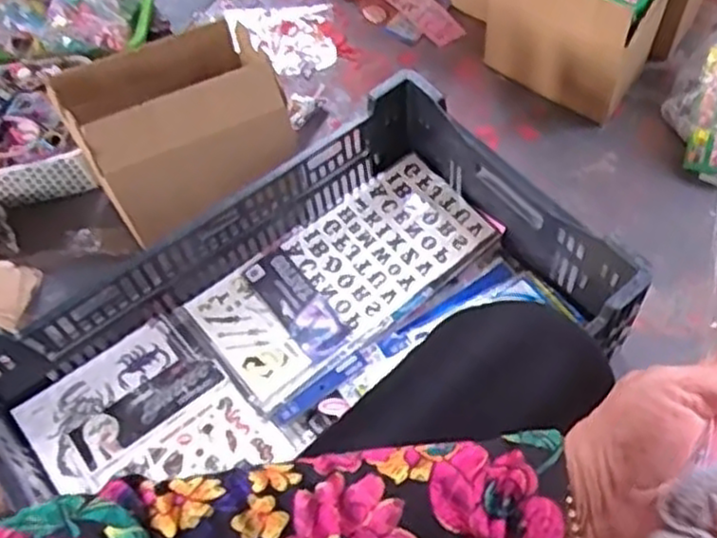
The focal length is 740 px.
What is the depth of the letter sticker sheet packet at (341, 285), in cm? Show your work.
Edges: (225, 362), (459, 193)
True size ~ 35.1 cm
Size in the image = sqrt((459 - 225)**2 + (362 - 193)**2) = 289 px
Depth = focal length * true size / size in the image = 740 * 35.1 / 289 = 89.9 cm
